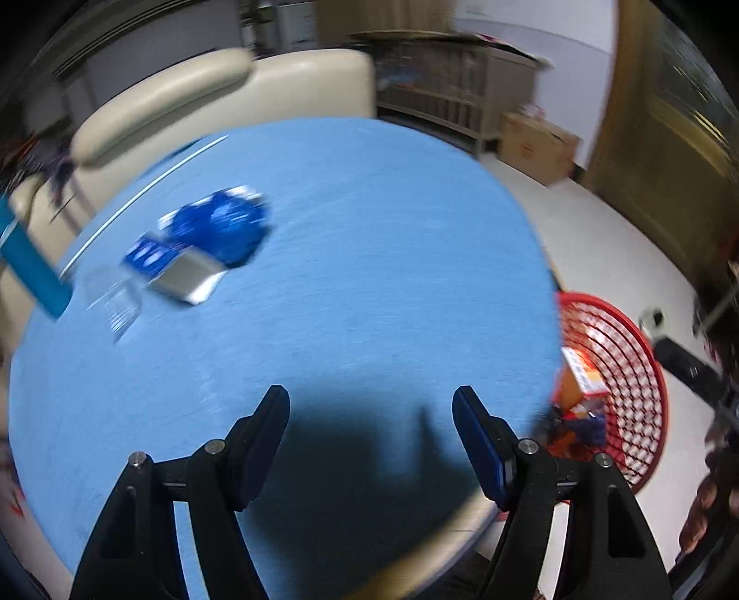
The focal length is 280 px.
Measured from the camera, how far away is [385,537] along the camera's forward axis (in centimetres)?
12.2

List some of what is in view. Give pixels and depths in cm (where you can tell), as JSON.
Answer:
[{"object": "teal box", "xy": [33, 268]}, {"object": "small silver box", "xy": [187, 277], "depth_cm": 20.6}, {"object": "cream sofa", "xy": [208, 97]}, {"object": "blue crumpled bag", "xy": [222, 226], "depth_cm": 20.9}, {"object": "blue cloth", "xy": [347, 277], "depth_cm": 22.9}]

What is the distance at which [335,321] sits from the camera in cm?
20.5

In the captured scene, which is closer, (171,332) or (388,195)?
(171,332)

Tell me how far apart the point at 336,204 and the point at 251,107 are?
1.841 feet

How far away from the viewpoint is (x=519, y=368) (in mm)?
177

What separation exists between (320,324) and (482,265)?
0.146 meters

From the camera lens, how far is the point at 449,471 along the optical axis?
0.469 feet

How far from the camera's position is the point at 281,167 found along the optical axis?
0.365 meters

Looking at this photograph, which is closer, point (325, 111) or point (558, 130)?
point (325, 111)

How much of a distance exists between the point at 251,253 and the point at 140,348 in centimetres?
14.4

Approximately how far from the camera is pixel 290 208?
29.5 centimetres

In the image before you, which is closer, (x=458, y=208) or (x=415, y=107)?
(x=458, y=208)

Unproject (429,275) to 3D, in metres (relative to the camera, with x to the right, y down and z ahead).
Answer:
(0.050, -0.035, 0.227)

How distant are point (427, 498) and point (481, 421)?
81 millimetres

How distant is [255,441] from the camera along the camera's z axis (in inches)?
2.99

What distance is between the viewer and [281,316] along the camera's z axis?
21.0 centimetres

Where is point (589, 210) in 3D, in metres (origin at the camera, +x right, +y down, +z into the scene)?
(1.443, -0.702, 1.340)
